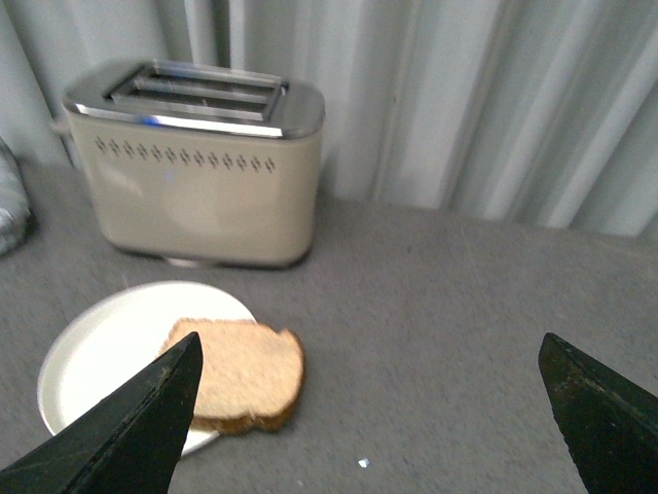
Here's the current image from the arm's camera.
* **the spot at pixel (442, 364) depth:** 414 mm.
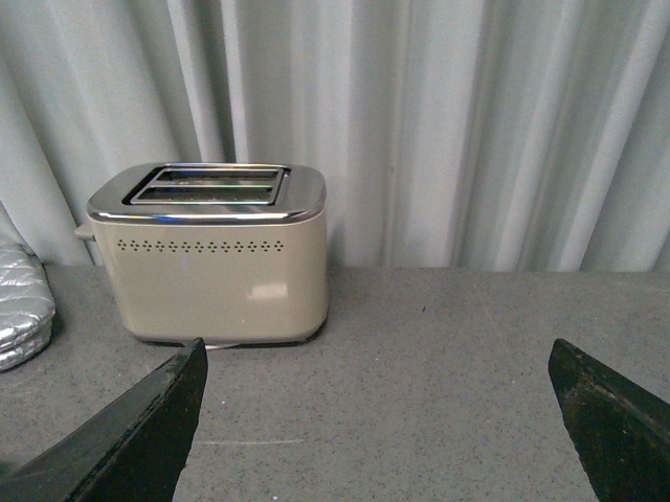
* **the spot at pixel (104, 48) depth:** 497 mm.
